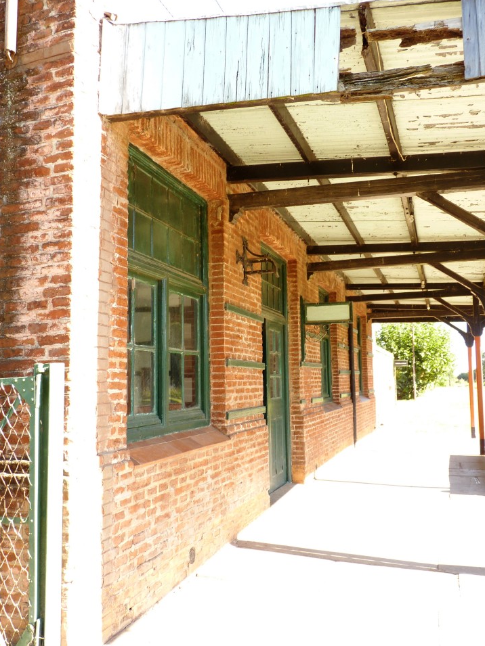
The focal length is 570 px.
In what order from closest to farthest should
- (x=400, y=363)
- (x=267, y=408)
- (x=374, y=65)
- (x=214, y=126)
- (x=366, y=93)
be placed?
(x=366, y=93), (x=374, y=65), (x=214, y=126), (x=267, y=408), (x=400, y=363)

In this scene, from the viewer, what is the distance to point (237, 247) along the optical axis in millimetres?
6146

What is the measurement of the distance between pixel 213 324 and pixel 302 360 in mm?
3387

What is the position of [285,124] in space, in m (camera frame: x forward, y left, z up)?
(4.89, -0.37, 1.69)

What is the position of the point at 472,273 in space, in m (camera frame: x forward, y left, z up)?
(11.73, -4.72, 1.01)

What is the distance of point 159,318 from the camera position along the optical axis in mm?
4696

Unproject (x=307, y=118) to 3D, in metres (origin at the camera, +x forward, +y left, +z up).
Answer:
(4.82, -0.54, 1.72)

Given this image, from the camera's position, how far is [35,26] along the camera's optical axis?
11.6 feet

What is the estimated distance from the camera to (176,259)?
5.07 m

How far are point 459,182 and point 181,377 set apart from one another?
3148 mm

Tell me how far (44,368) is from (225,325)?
9.13 ft

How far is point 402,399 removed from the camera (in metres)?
38.1

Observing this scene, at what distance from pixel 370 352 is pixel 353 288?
5.48 metres

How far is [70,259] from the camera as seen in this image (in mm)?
3323

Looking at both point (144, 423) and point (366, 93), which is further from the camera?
point (144, 423)

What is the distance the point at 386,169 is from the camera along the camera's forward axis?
5479 millimetres

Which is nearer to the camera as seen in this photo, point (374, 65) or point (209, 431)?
point (374, 65)

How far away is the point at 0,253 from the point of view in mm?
3489

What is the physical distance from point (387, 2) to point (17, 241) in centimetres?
258

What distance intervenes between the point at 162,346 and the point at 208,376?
41.0 inches

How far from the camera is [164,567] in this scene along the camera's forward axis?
4.18 meters

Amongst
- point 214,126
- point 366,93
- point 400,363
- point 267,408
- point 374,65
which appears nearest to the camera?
point 366,93

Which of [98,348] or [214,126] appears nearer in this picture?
[98,348]
